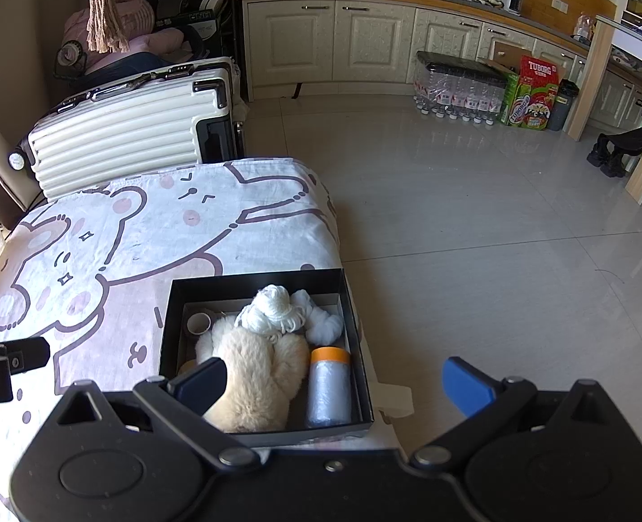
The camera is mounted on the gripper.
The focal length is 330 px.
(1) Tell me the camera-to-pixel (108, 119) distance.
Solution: 512 millimetres
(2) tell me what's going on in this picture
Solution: an open black box of soft items sits on a bear-print cloth in front of a black gripper, with a silver suitcase and kitchen cabinets in the background.
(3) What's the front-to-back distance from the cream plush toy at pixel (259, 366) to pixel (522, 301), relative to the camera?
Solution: 350 millimetres
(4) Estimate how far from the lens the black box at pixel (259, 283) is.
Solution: 371 millimetres
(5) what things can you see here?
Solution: there's a black box holding a fluffy cream toy, white yarn and an orange-capped roll, plus a bear-print cloth, a silver suitcase, bottled water, cartons and cabinets.
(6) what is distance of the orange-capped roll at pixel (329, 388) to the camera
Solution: 307 millimetres
